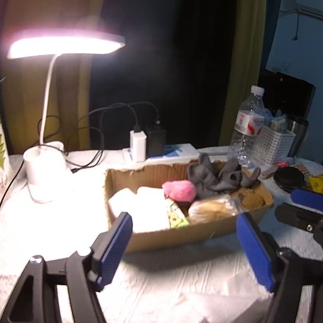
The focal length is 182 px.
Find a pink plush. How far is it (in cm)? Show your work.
Position in the image: (180, 190)
Endpoints: (163, 191), (195, 191)
Size in the image = 195 − 163 = 32 px
Physical size ≈ 5.2 cm
Distance from the camera = focal length × physical size ÷ size in the image = 182 × 5.2 ÷ 32 = 29.6 cm
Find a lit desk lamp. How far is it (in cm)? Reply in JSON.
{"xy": [45, 173], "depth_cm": 28.1}
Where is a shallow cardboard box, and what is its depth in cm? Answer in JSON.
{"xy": [160, 238], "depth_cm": 21.8}
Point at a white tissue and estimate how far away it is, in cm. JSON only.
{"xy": [222, 312], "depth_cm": 15.3}
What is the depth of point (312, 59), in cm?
134.4
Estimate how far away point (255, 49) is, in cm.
83.2
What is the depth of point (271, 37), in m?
1.167
